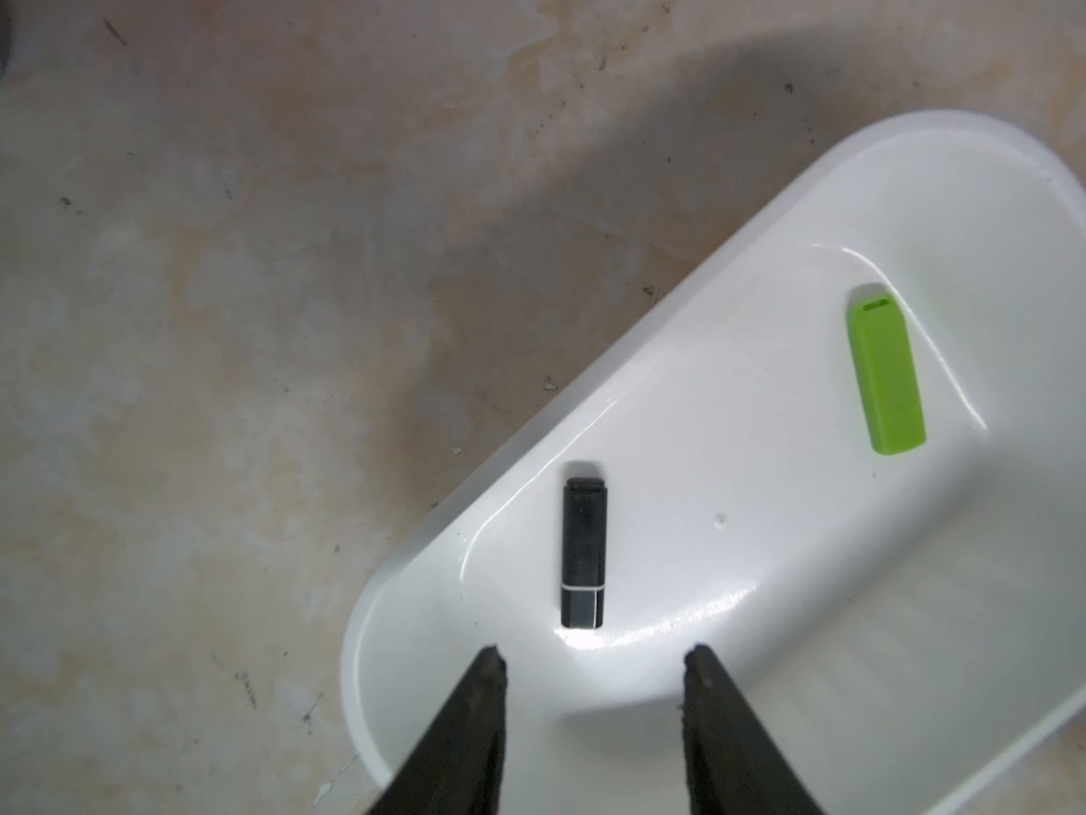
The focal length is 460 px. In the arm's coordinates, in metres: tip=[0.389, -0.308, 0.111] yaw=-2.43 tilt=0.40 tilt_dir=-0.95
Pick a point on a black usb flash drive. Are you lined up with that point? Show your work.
Black usb flash drive: at (584, 555)
Where the gripper would land: (603, 529)
Offset right in the image ≈ -0.008 m
Offset up in the image ≈ -0.009 m
Image right, in the arm's axes = (cos(yaw), sin(yaw)) = (cos(-2.43), sin(-2.43)) = (-0.757, -0.653)
Image up, in the arm's axes = (-sin(yaw), cos(yaw)) = (0.653, -0.757)
Move = offset right × image right + offset up × image up = -0.008 × (-0.757, -0.653) + (-0.009) × (0.653, -0.757) = (0.000, 0.012) m
New position = tip + move = (0.389, -0.308) + (0.000, 0.012) = (0.389, -0.296) m
Distance to move = √(0.000² + 0.012²) = 0.012 m
Lined up (within 0.02 m)? 0.012 < 0.02, so yes
